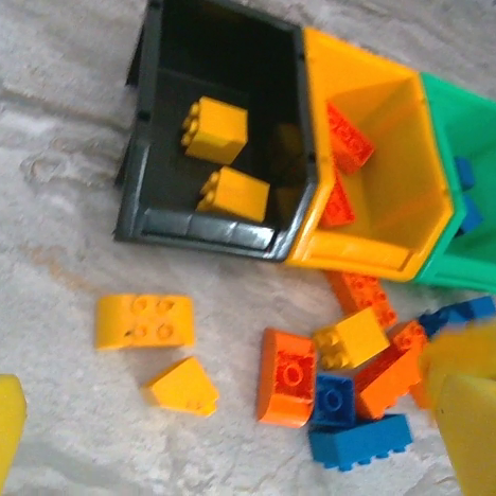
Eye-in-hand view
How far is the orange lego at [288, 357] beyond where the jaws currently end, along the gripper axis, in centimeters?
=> Roughly 15.6 centimeters ahead of the tips.
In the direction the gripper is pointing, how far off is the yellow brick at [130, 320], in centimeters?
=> The yellow brick at [130, 320] is 13.6 centimeters ahead.
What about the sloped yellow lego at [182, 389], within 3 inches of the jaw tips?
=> no
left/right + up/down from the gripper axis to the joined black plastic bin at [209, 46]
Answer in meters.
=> Go 0.017 meters left and 0.071 meters up.
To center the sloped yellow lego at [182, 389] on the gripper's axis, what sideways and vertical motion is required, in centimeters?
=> Move 2.6 centimeters left and 10.6 centimeters down.
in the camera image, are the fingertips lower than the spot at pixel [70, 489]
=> No.
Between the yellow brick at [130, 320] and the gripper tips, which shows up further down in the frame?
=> In the frame, the gripper tips appear further down.
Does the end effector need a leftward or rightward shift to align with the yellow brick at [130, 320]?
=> That's left.
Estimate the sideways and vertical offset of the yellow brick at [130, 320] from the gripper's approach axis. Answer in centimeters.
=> It's 5.9 centimeters left and 7.9 centimeters down in the gripper's frame.
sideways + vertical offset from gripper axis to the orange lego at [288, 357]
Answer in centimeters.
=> To center the orange lego at [288, 357] on the tool axis, the gripper moves 4.1 centimeters right and 12.4 centimeters down.
